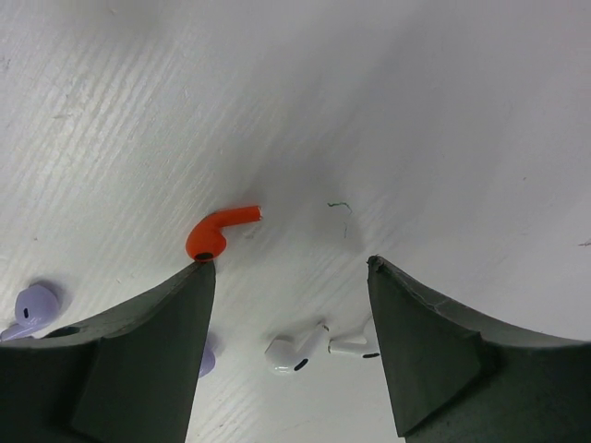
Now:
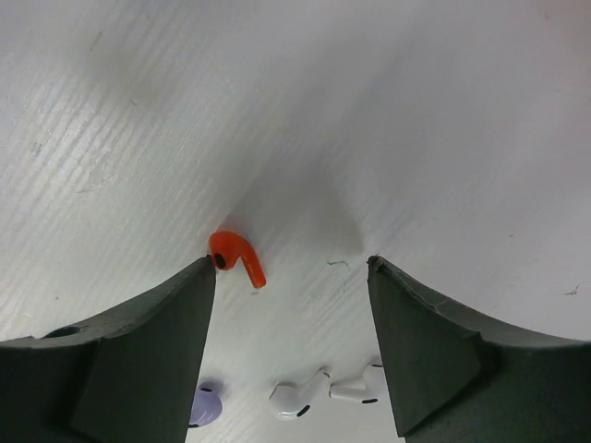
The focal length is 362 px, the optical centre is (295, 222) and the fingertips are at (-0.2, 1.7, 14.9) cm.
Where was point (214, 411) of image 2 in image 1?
[207, 366]
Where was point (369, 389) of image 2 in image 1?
[371, 344]
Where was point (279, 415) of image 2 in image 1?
[275, 370]
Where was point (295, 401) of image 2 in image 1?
[293, 356]
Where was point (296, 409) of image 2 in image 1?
[294, 363]
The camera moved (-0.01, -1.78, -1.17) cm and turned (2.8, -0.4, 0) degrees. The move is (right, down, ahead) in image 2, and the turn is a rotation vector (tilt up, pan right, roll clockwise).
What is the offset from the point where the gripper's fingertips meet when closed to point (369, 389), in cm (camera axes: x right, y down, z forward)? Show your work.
In image 1: (371, 344)
Lens distortion: small
Without the rotation = (371, 344) rotated by (-2.8, 0.4, 0) degrees = (375, 364)
Parallax in y = 364 - 389 = -25 px
Pixels from centre = 364 - 222 = 142 px
Depth = (focal length · move down - pixels from centre · move ahead) / parallax = (362 · (-1.78) - 142 · (-1.17)) / (-25) = (-644.36 - (-166.14)) / (-25) = -478.22 / (-25) = 19.1 cm
Right of the camera = (x - centre x) · depth / focal length = (369 - 295) · 19.1 / 362 = 3.9 cm
Down from the camera = (y - centre y) · depth / focal length = (389 - 222) · 19.1 / 362 = 8.8 cm
Offset = (right, down, depth) - fingertips = (3.9, 8.8, 19.1) - (-0.2, 1.7, 14.9) = (4.1, 7.1, 4.2) cm
Between the fingers? no
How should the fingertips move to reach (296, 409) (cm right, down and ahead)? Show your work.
In image 1: (294, 363)
Lens distortion: small
Without the rotation = (294, 363) rotated by (-2.8, 0.4, 0) degrees = (297, 384)
Parallax in y = 384 - 409 = -25 px
Pixels from centre = 384 - 222 = 162 px
Depth = (focal length · move down - pixels from centre · move ahead) / parallax = (362 · (-1.78) - 162 · (-1.17)) / (-25) = (-644.36 - (-189.54)) / (-25) = -454.82 / (-25) = 18.2 cm
Right of the camera = (x - centre x) · depth / focal length = (296 - 295) · 18.2 / 362 = 0.1 cm
Down from the camera = (y - centre y) · depth / focal length = (409 - 222) · 18.2 / 362 = 9.4 cm
Offset = (right, down, depth) - fingertips = (0.1, 9.4, 18.2) - (-0.2, 1.7, 14.9) = (0.3, 7.7, 3.3) cm
Between the fingers? no
